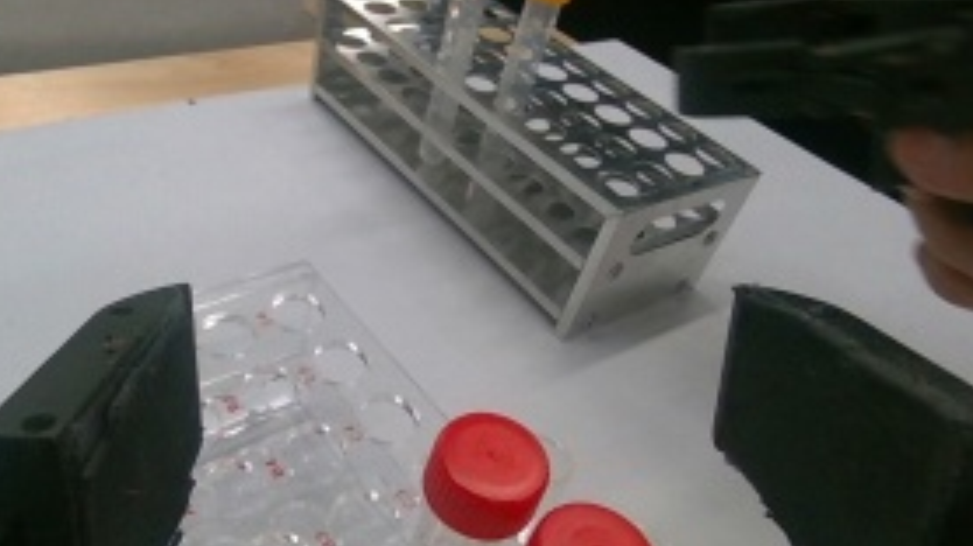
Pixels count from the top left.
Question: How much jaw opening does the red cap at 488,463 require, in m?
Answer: around 0.019m

